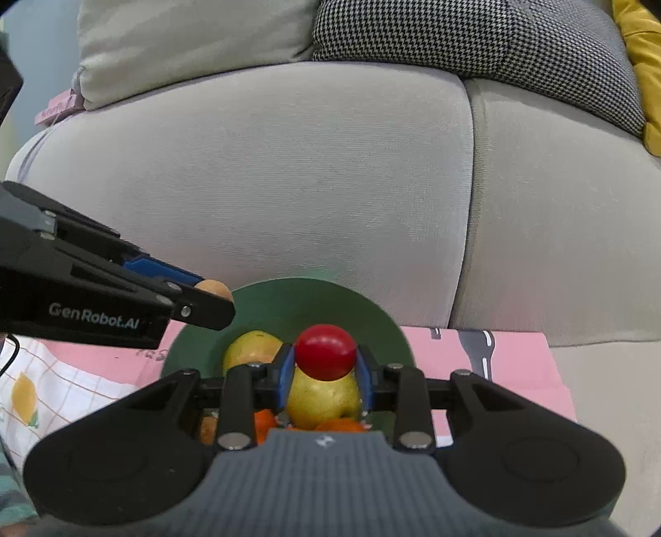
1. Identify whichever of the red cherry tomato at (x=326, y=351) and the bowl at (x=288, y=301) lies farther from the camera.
the bowl
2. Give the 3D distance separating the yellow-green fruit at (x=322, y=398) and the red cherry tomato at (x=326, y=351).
about 10.9 centimetres
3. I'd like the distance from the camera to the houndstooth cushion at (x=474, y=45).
about 23.1 centimetres
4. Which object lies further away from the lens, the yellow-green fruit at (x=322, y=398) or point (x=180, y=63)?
point (x=180, y=63)
